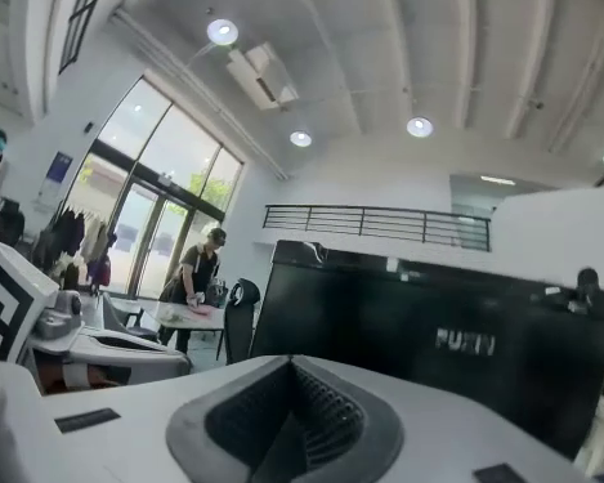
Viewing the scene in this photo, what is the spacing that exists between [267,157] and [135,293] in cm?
499.6

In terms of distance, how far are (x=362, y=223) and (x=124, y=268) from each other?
5.513 m

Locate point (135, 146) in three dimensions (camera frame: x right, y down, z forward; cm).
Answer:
(-333.0, -203.4, 305.1)

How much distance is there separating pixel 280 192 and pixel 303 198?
0.970 metres

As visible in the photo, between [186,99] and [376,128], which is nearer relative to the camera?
[186,99]

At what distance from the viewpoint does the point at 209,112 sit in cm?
417.5

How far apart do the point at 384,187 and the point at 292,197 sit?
275.2cm

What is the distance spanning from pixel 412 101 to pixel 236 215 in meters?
5.605

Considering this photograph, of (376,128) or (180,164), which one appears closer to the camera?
(180,164)

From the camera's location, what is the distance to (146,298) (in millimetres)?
3505

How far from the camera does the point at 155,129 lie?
3324 mm

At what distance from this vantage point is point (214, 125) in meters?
4.379

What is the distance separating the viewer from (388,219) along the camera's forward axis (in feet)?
15.360

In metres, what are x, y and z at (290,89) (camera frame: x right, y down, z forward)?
(-0.226, -3.360, 3.771)

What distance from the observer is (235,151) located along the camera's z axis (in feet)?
17.362

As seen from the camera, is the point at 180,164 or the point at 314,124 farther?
the point at 314,124

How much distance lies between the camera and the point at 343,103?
15.377ft

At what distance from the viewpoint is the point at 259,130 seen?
5293 mm

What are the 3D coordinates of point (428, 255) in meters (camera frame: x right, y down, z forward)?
(2.821, 0.269, 3.942)

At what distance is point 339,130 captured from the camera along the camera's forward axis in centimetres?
559.0

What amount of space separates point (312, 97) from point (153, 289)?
20.268ft
